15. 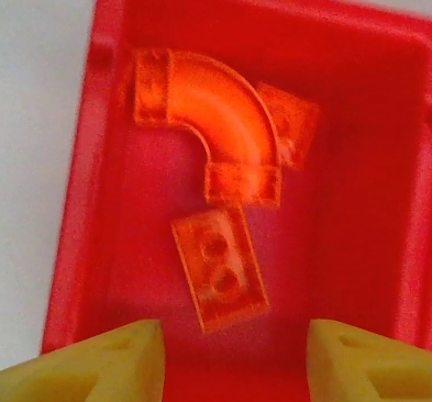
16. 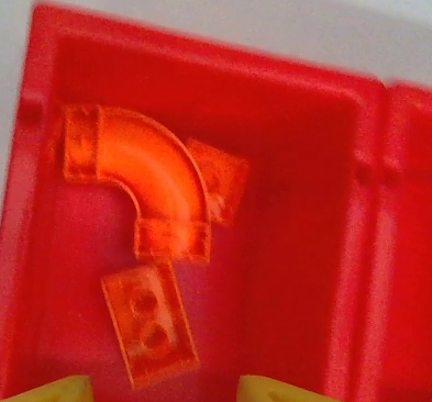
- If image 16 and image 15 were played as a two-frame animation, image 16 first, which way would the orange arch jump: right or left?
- Right.
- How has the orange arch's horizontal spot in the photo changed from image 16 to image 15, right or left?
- Right.
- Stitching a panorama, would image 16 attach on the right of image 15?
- Yes.
